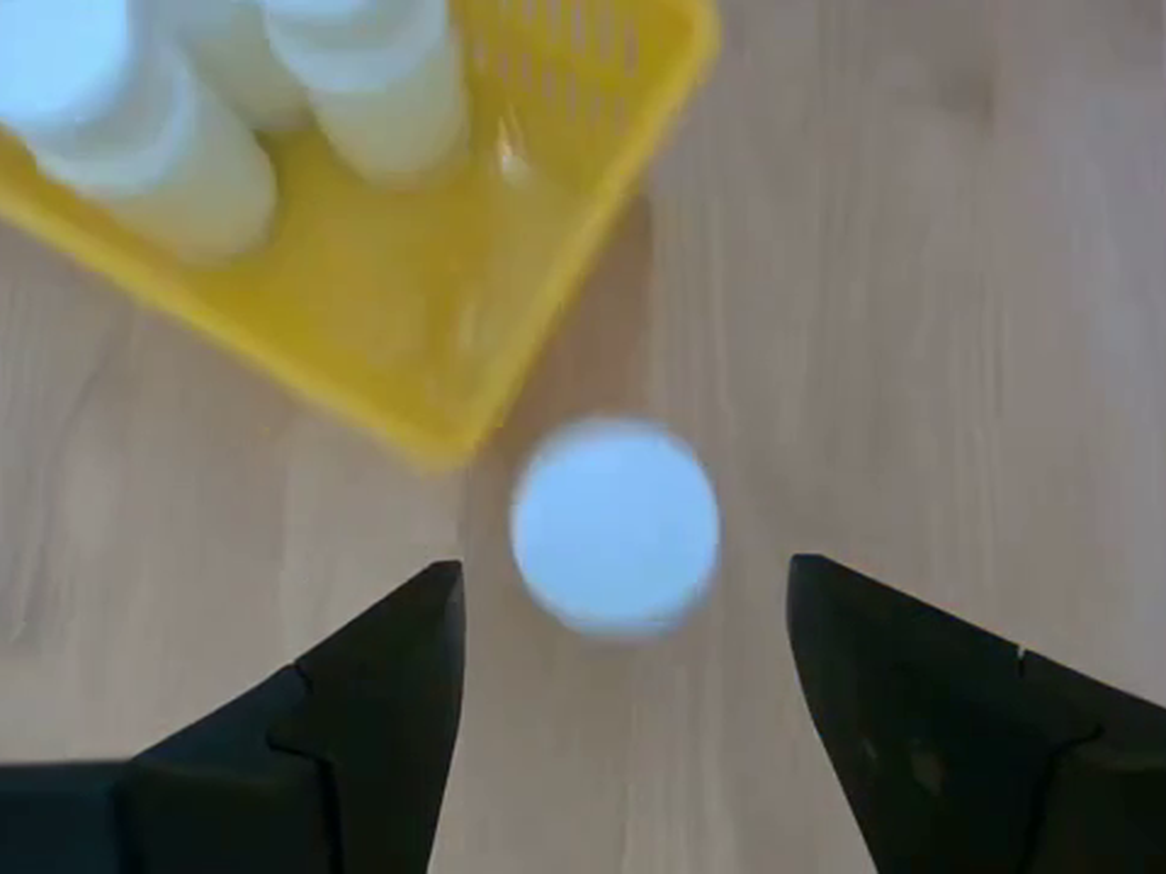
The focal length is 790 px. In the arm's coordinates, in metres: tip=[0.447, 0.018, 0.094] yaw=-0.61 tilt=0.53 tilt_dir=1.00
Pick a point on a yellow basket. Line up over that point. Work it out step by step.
Yellow basket: at (399, 299)
Spot straight below the gripper: (611, 584)
Error right in the image ≈ -0.053 m
Error up in the image ≈ 0.078 m
Image right, in the arm's axes = (cos(yaw), sin(yaw)) = (cos(-0.61), sin(-0.61)) = (0.820, -0.573)
Image up, in the arm's axes = (-sin(yaw), cos(yaw)) = (0.573, 0.820)
Move = error right * image right + error up * image up = -0.053 * (0.820, -0.573) + 0.078 * (0.573, 0.820) = (0.001, 0.094) m
New position = tip + move = (0.447, 0.018) + (0.001, 0.094) = (0.448, 0.112) m
Length of the move = sqrt(0.001^2 + 0.094^2) = 0.094 m
Lined up before moving (within 0.02 m)? 0.094 >= 0.02, so no
